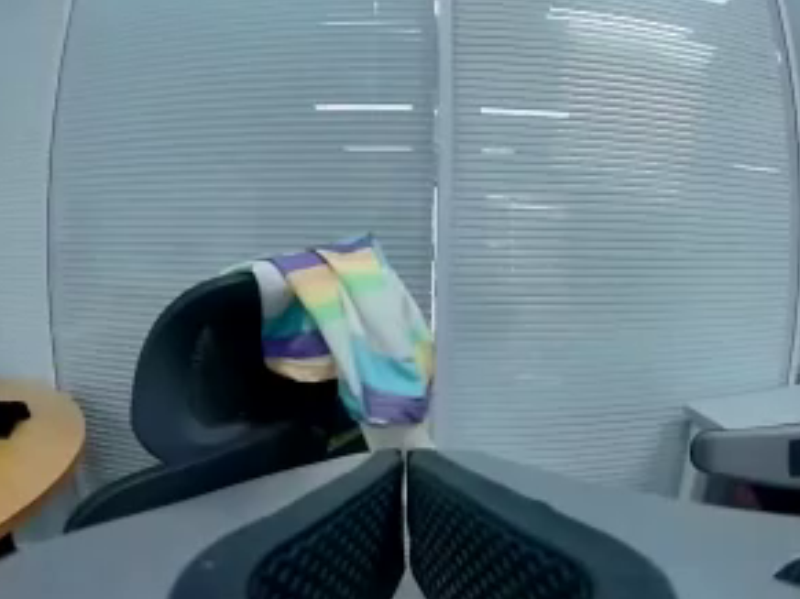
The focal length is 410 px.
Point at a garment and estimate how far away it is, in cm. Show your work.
Position in the image: (353, 328)
Opposite edges: (262, 341), (426, 327)
Span in the image = sqrt((426 - 262)^2 + (341 - 327)^2) = 165 px
Real span ≈ 14.1 cm
Distance from the camera = focal length * real span / span in the image = 410 * 14.1 / 165 = 35.0 cm
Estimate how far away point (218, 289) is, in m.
0.320
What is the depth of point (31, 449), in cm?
61.9
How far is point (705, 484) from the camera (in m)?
0.845
